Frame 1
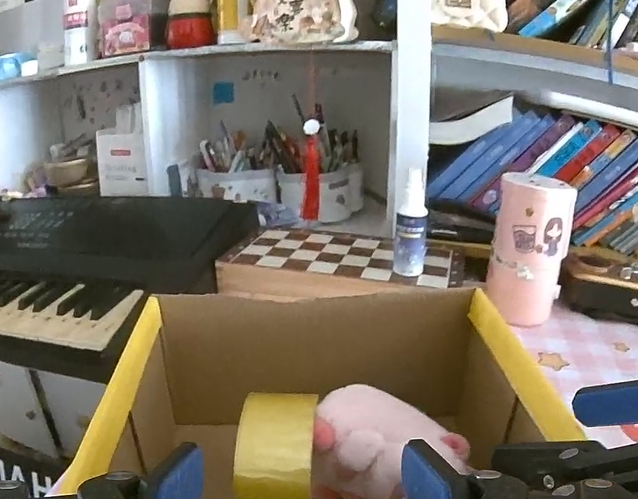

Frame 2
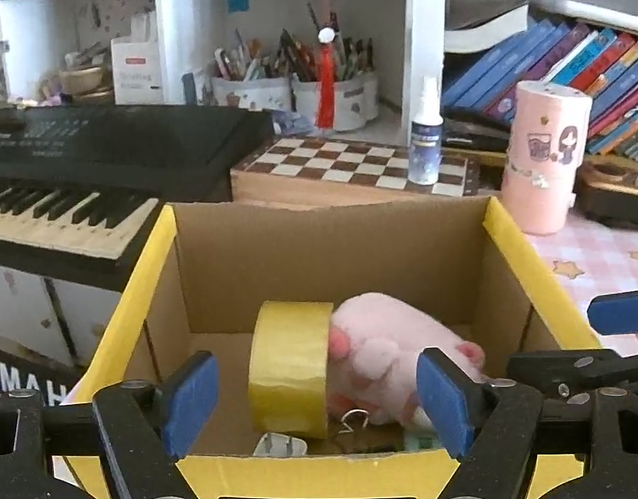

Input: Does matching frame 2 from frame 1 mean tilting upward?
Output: no
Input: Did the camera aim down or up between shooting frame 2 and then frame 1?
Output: up
